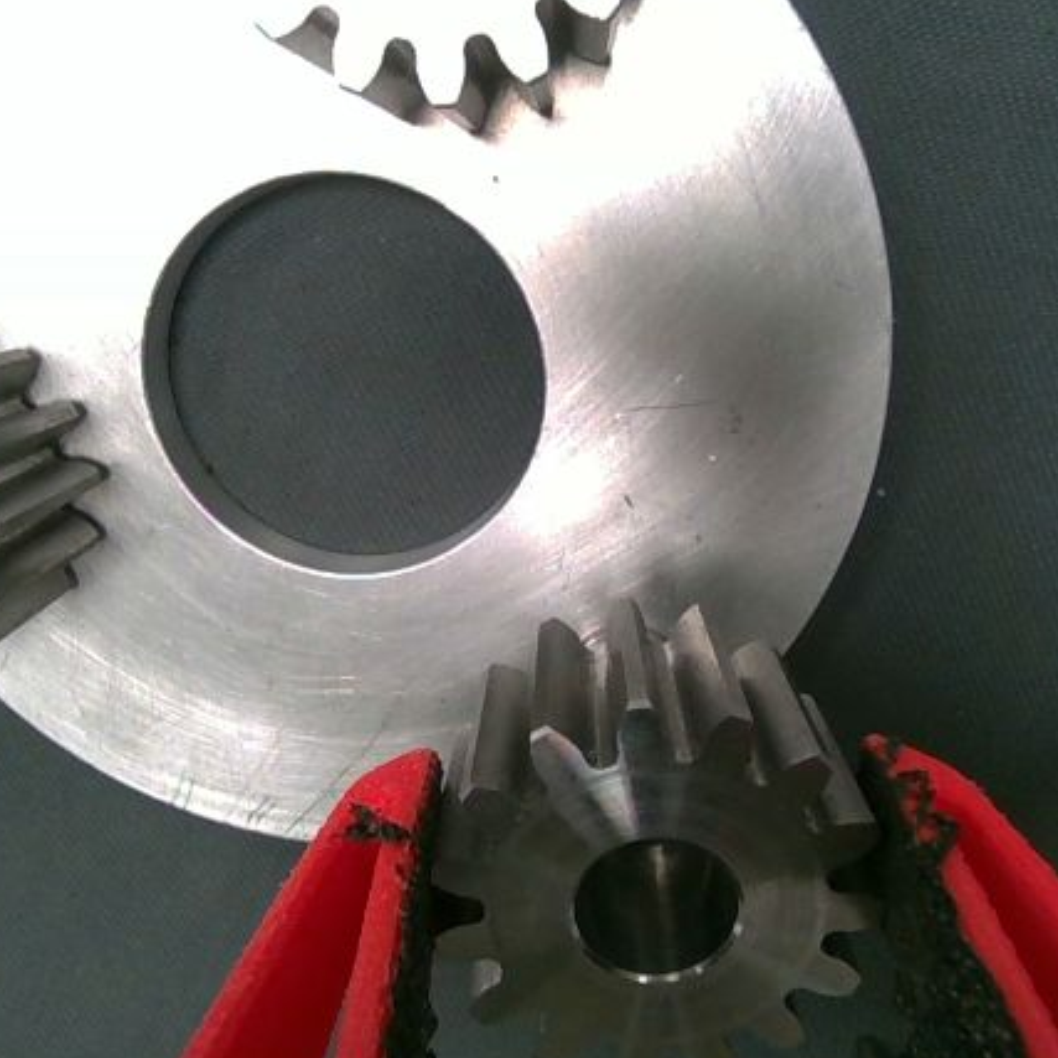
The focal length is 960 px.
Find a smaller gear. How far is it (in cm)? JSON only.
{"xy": [652, 875], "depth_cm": 8.9}
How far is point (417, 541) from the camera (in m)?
0.13
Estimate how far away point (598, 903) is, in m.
0.09
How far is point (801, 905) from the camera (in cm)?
8.5
